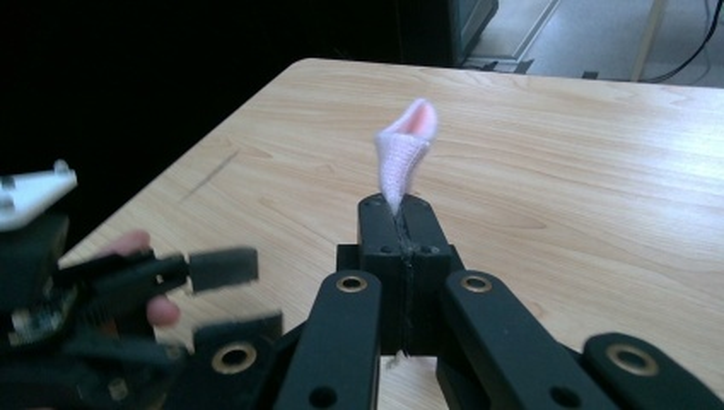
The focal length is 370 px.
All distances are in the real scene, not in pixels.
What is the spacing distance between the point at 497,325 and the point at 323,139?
353 mm

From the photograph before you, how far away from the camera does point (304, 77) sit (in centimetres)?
50.6

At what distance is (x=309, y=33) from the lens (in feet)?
4.368

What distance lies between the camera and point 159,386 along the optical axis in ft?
0.466

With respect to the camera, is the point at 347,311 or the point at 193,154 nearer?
the point at 347,311

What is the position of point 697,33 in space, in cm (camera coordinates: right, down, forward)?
(124.5, -63.4, 137.0)

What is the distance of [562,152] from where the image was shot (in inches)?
11.66

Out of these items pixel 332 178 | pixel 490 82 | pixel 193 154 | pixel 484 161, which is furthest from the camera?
pixel 193 154

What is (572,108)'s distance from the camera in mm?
329

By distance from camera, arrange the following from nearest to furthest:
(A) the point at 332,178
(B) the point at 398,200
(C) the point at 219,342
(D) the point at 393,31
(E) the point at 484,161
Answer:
(C) the point at 219,342, (B) the point at 398,200, (E) the point at 484,161, (A) the point at 332,178, (D) the point at 393,31

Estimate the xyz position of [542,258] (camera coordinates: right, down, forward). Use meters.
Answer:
(0.118, 0.035, 0.241)

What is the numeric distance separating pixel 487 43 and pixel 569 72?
1.429 feet

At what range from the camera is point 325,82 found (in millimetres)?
480

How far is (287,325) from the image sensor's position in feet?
0.837

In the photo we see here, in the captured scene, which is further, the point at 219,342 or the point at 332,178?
the point at 332,178

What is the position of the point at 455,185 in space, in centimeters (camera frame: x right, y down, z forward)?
(7.6, -1.6, 30.3)

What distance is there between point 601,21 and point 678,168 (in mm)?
1762

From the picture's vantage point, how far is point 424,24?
1.317 metres

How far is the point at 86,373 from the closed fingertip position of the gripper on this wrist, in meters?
0.125

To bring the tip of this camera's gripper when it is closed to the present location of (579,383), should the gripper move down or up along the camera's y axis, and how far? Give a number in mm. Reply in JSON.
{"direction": "down", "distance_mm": 17}

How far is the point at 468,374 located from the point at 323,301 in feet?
0.099

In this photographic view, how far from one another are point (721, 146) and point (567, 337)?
0.191 meters

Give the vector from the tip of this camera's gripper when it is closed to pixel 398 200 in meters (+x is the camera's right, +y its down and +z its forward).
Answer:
(0.003, -0.008, 0.005)

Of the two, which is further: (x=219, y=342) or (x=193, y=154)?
(x=193, y=154)

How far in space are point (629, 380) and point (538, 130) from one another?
307mm

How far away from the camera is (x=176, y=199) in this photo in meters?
0.393

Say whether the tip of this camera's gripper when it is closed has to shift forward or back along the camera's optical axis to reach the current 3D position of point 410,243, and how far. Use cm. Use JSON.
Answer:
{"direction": "back", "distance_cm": 2.8}
